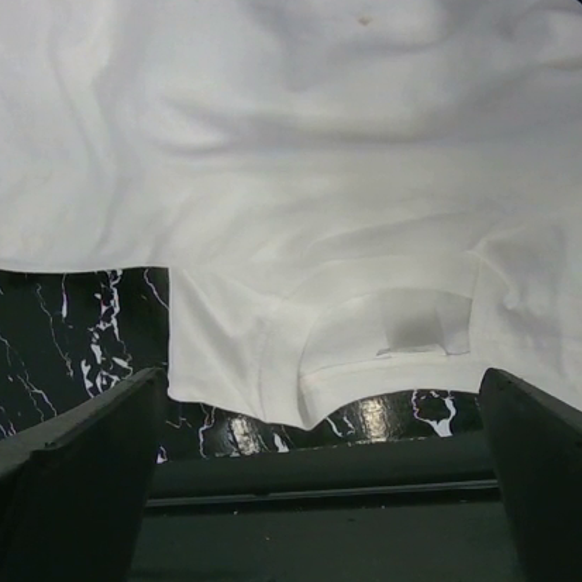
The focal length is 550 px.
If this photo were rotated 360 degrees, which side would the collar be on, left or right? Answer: Right
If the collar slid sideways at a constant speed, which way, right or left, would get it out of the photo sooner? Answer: Right
